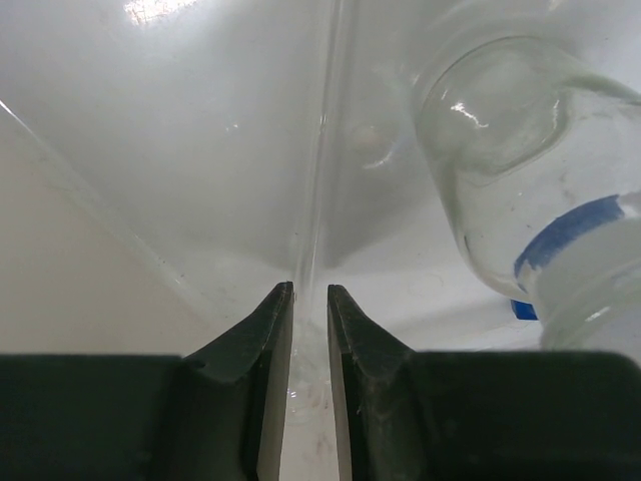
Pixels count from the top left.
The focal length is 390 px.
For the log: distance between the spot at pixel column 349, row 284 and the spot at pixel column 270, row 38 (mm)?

101 millimeters

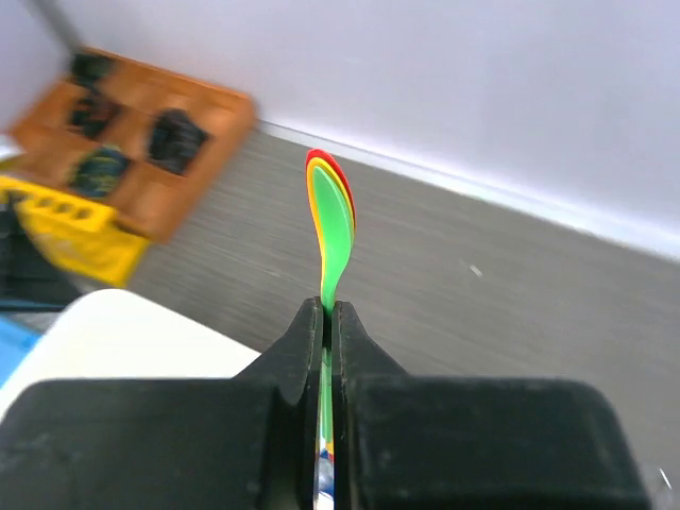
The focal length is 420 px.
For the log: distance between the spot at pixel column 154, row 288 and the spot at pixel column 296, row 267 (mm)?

197 millimeters

